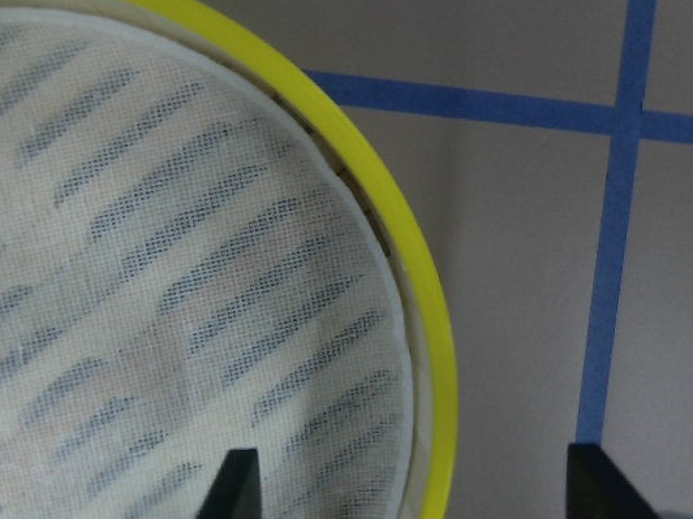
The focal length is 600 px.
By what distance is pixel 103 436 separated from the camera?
180mm

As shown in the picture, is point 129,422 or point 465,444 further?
point 465,444

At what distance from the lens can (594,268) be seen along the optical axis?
206 mm

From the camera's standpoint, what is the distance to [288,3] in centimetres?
19.0

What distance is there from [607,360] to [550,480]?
47 mm

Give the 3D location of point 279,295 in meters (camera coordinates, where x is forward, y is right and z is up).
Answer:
(0.180, -0.020, -0.011)

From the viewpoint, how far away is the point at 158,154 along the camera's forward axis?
174 millimetres

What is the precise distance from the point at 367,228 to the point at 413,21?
2.80 inches

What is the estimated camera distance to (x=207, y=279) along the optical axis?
0.178 m

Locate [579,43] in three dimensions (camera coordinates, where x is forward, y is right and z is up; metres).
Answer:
(0.196, 0.078, 0.072)

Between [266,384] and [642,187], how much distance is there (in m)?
0.142

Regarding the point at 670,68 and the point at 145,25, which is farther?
the point at 670,68

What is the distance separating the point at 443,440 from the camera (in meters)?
0.166

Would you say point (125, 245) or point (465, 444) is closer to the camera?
point (125, 245)

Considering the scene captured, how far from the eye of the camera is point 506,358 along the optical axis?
0.680ft

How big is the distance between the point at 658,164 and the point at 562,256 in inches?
1.82

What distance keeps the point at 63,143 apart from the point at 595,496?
0.163m

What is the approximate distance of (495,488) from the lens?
0.697ft

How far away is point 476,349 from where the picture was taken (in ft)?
0.677

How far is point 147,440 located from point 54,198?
0.246 ft

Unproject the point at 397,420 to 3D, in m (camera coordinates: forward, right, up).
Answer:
(0.184, 0.016, -0.049)
